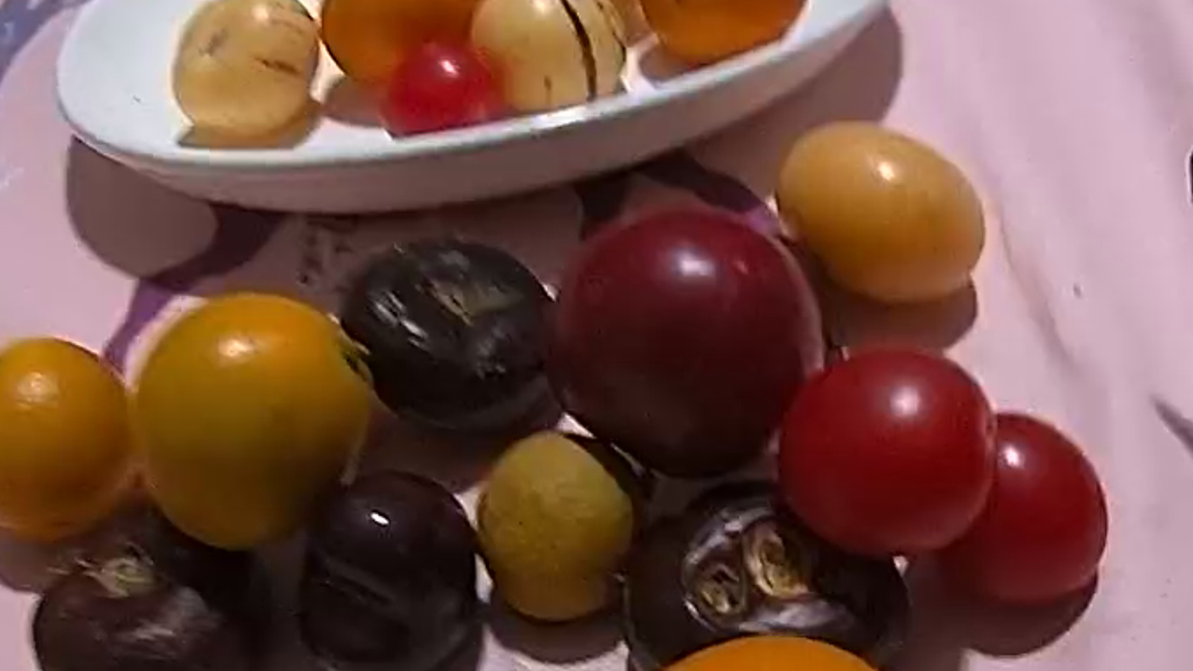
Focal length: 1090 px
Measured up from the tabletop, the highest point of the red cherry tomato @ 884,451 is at 4 cm.
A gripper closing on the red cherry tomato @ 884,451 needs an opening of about 3 cm.
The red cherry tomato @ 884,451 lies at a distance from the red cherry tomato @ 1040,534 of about 3 cm.
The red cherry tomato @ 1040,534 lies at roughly 16 cm from the camera.
